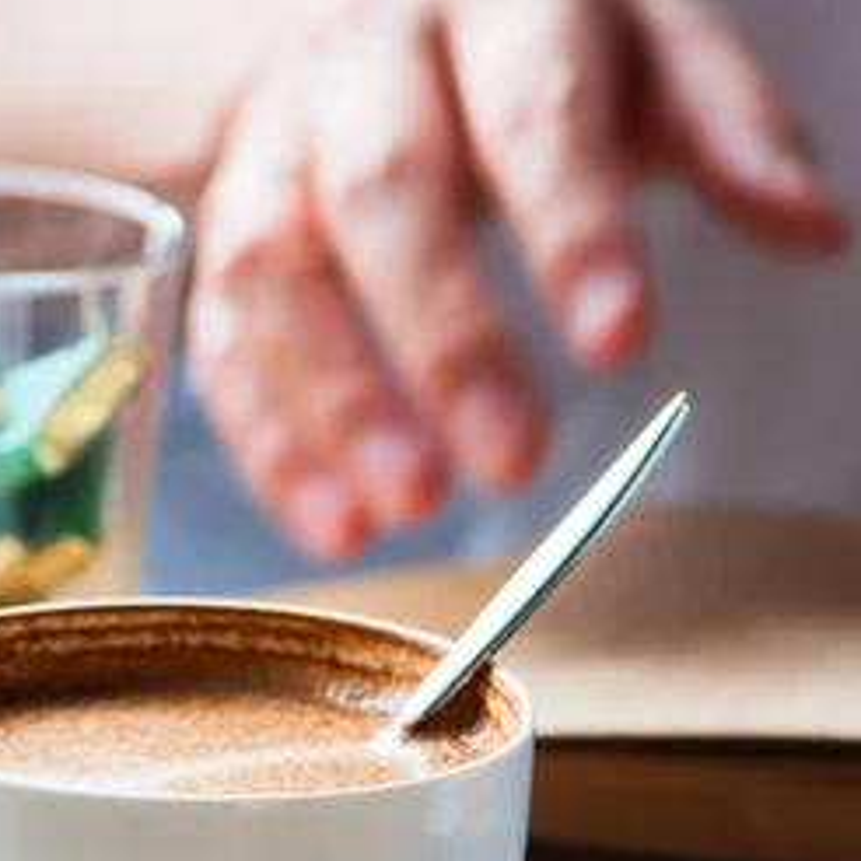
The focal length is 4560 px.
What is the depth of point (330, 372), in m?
0.935
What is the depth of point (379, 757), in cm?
63.0
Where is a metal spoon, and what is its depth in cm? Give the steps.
Location: (540, 572)
Edges: (390, 740), (687, 400)
Size in pixels = √((687 - 390)² + (740 - 400)²) = 451 px
True size ≈ 6.3 cm
Distance from the camera = focal length · true size / size in pixels = 4560 · 6.3 / 451 = 63.7 cm
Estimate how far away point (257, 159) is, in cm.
96.8
